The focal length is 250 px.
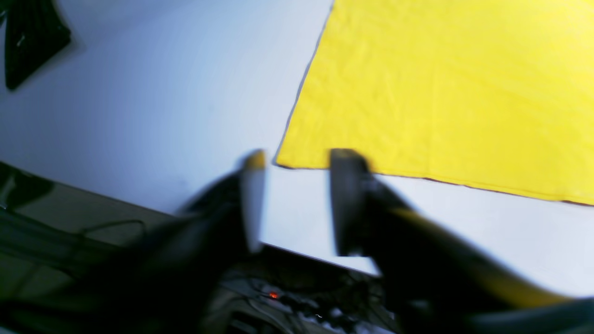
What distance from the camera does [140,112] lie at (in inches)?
10.88

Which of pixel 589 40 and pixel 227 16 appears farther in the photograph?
pixel 227 16

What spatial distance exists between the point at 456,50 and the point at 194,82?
0.28m

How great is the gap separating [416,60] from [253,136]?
0.605 ft

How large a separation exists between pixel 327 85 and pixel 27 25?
1.438 feet

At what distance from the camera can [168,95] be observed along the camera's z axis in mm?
281

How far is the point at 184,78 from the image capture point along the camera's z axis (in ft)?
0.95

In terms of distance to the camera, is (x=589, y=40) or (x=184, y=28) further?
(x=184, y=28)

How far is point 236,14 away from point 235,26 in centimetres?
2.7

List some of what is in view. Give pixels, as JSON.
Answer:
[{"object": "T-shirt", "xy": [441, 93]}]

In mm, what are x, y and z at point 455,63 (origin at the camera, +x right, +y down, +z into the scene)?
(153, -107, 251)

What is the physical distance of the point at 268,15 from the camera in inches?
12.57

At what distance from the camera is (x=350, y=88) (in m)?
0.26

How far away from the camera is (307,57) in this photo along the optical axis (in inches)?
10.76

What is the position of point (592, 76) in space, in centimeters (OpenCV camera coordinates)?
(26.2, -8.4, 22.0)

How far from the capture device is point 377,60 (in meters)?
0.27

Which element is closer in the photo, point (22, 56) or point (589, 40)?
point (589, 40)

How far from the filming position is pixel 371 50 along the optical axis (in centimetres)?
27.2
